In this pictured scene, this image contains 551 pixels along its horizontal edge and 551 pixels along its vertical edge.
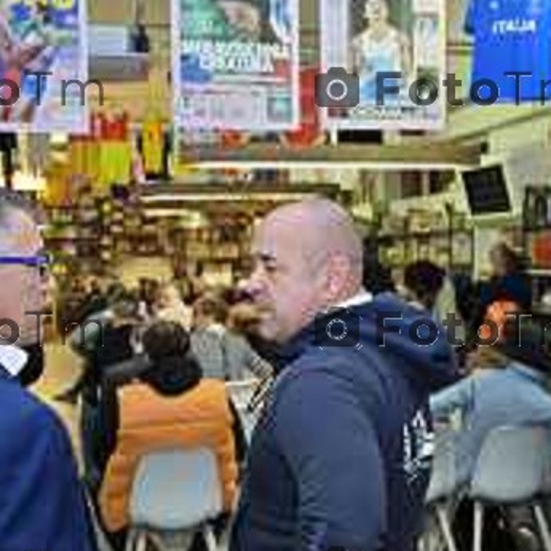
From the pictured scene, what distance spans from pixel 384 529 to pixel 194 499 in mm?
3127

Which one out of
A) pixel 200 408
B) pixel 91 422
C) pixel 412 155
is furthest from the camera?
pixel 412 155

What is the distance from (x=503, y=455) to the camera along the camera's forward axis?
5153 mm

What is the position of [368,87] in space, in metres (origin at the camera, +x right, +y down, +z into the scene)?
(0.41, -0.83, 4.88)

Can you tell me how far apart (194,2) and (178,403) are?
1.69 m

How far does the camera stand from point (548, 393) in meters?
5.28

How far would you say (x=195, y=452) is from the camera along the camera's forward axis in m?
4.82

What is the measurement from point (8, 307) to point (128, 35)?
4.85 metres

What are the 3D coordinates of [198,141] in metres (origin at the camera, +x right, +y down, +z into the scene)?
(-0.64, -1.11, 9.16)

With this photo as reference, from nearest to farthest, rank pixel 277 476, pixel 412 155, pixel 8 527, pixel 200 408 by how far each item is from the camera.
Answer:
pixel 8 527 → pixel 277 476 → pixel 200 408 → pixel 412 155

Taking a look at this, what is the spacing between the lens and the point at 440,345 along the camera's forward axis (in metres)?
2.08

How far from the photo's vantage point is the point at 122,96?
11.2 meters

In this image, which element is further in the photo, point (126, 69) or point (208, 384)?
point (126, 69)

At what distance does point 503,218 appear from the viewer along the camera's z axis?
10556 millimetres

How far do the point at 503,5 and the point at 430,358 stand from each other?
11.8 ft

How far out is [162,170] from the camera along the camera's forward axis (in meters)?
8.99

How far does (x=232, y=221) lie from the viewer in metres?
18.6

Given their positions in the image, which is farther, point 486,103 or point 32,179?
point 32,179

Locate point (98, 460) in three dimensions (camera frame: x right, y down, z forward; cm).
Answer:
(-85, 89, 527)

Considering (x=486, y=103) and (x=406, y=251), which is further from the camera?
(x=406, y=251)

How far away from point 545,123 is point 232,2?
6.03m

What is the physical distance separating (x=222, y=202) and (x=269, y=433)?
12978mm

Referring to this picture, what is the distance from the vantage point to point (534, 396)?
5134mm
